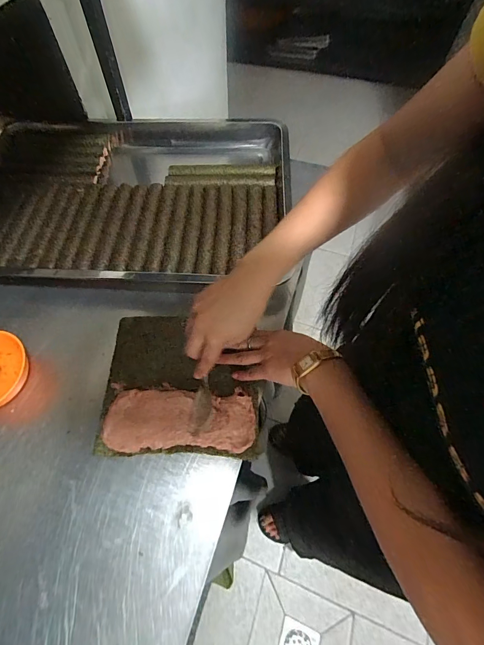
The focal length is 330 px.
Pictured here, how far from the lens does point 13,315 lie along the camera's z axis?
0.49 m

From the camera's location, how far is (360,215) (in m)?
0.37

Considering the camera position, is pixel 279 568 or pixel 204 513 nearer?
pixel 204 513

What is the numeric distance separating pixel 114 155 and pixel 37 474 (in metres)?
0.59

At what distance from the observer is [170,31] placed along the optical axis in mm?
991

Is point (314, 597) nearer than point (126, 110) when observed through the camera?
No

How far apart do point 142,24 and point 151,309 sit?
0.96m

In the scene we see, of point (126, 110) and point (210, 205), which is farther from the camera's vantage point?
point (126, 110)

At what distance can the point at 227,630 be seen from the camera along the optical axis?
998mm

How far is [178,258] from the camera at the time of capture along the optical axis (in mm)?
504

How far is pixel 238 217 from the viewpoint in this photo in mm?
536

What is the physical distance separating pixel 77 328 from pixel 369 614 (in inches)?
44.18

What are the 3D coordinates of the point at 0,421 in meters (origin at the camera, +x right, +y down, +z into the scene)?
(-0.314, 0.123, 0.428)

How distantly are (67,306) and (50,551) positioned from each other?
303mm

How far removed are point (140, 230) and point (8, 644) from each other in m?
0.50

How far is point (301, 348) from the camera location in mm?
386

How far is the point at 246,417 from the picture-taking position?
429 mm

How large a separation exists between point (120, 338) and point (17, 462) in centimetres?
18.7

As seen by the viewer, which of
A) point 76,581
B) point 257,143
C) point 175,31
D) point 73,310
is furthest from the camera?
point 175,31

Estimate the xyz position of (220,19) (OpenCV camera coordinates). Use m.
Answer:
(-0.082, -1.141, 1.107)

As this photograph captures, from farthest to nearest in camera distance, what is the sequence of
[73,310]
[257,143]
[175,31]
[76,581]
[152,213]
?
[175,31] → [257,143] → [152,213] → [73,310] → [76,581]

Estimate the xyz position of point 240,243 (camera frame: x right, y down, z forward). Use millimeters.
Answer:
(-4, -128, 510)

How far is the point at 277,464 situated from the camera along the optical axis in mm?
1158
